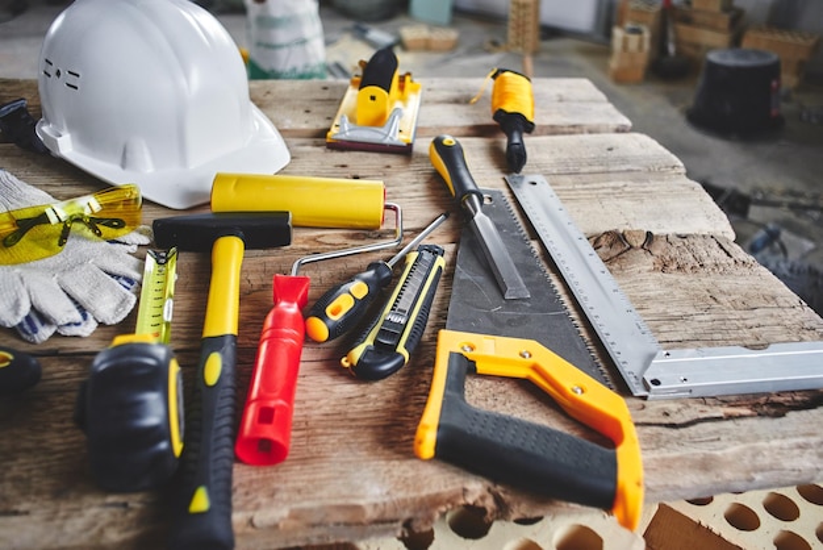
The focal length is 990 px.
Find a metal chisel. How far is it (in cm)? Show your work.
Location: (475, 213)
Endpoints: (438, 136), (519, 298)
Span in pixels = √((519 - 438)² + (298 - 136)²) = 181 px
Real span ≈ 17.8 cm
Distance = focal length · real span / span in pixels = 990 · 17.8 / 181 = 97.4 cm
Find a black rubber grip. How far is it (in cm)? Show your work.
Location: (521, 449)
Endpoints: (442, 411), (615, 494)
Span in pixels = √((615 - 442)² + (494 - 411)²) = 192 px
Real span ≈ 13.9 cm
Distance = focal length · real span / span in pixels = 990 · 13.9 / 192 = 71.7 cm
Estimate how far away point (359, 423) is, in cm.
75.5
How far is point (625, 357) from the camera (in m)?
0.81
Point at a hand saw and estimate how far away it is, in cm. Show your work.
Location: (540, 363)
Endpoints: (462, 237), (627, 526)
Span in pixels = √((627 - 462)² + (526 - 237)²) = 333 px
Real span ≈ 25.6 cm
Distance = focal length · real span / span in pixels = 990 · 25.6 / 333 = 76.1 cm
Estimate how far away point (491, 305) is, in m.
0.85
